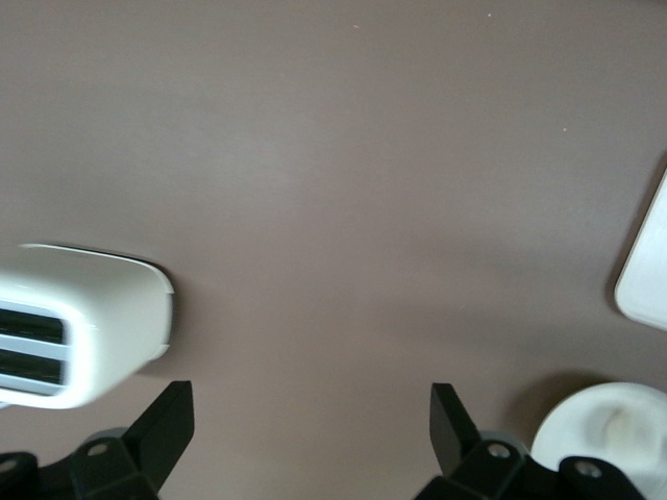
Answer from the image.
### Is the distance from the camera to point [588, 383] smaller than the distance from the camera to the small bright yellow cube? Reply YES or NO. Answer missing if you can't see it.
missing

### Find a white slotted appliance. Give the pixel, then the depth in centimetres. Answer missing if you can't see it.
[83, 323], 38 centimetres

